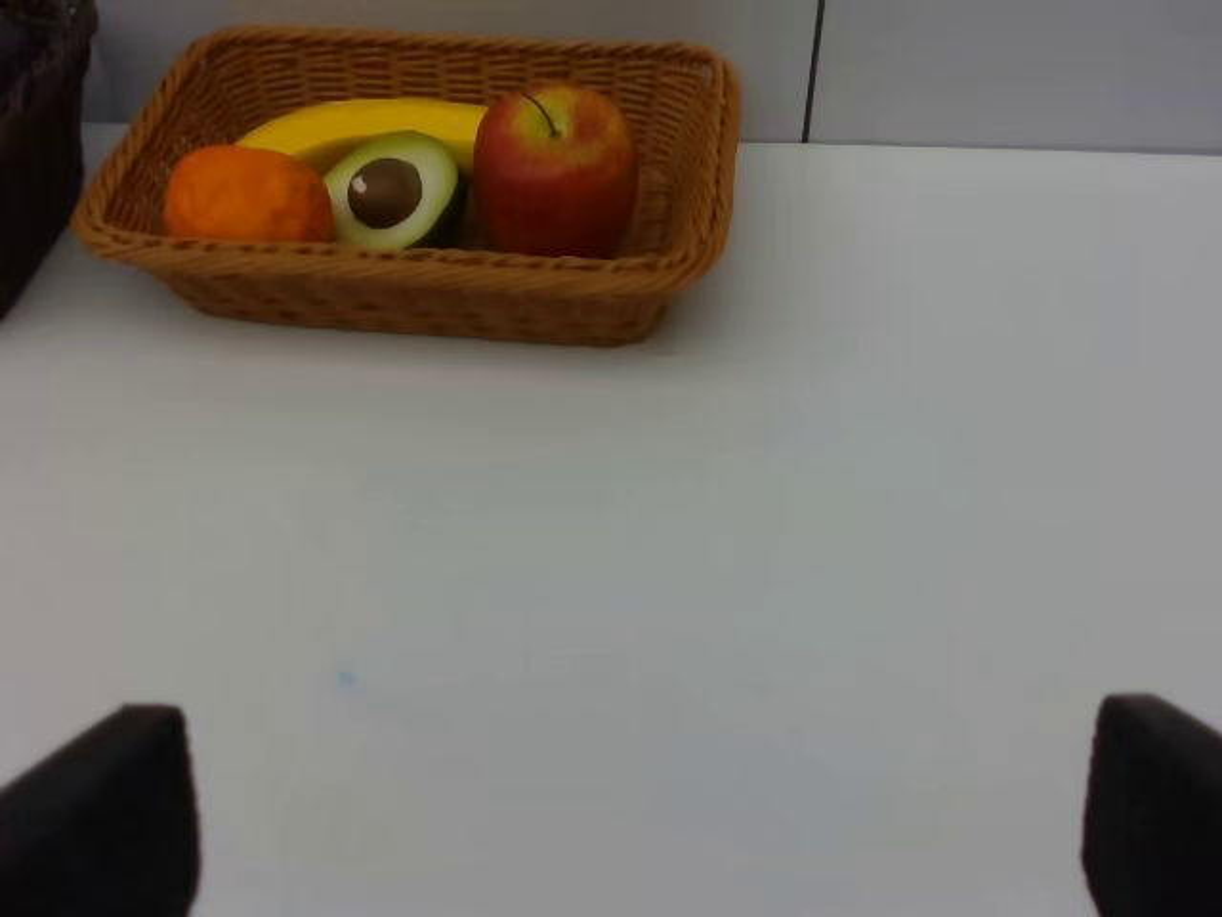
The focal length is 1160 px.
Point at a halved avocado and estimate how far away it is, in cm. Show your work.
Position in the image: (392, 188)
Edge pixels: (332, 196), (465, 185)
Span in pixels = sqrt((465 - 332)**2 + (196 - 185)**2) = 133 px
Physical span ~ 6.6 cm
Depth = focal length * physical span / span in pixels = 1160 * 6.6 / 133 = 57.6 cm
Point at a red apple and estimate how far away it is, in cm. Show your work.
Position in the image: (556, 170)
Edge pixels: (474, 164), (636, 175)
Span in pixels = sqrt((636 - 474)**2 + (175 - 164)**2) = 162 px
Physical span ~ 7.8 cm
Depth = focal length * physical span / span in pixels = 1160 * 7.8 / 162 = 55.9 cm
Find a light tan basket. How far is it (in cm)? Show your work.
Position in the image: (411, 304)
Edge pixels: (98, 172), (733, 198)
Span in pixels = sqrt((733 - 98)**2 + (198 - 172)**2) = 636 px
Physical span ~ 29.8 cm
Depth = focal length * physical span / span in pixels = 1160 * 29.8 / 636 = 54.4 cm
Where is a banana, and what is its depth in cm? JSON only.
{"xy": [365, 125], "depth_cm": 61.0}
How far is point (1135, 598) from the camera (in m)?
0.480
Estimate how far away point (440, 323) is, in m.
0.566
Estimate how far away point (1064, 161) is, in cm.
69.3
